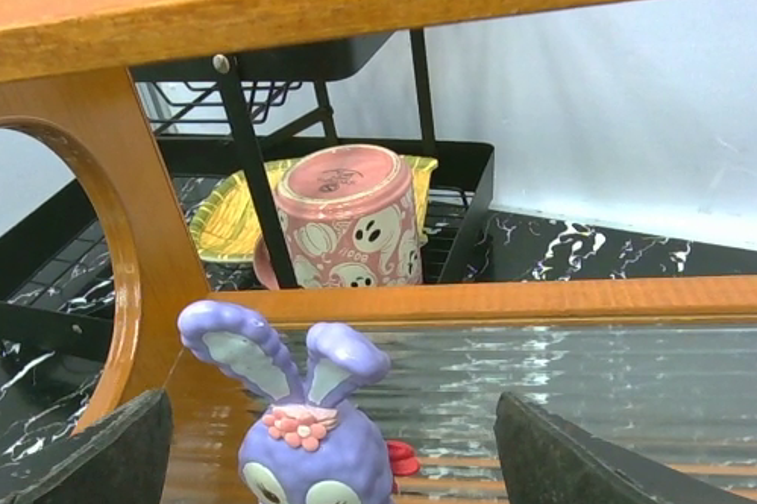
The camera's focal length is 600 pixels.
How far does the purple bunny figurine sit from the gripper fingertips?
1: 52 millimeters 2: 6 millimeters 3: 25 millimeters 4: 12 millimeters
3
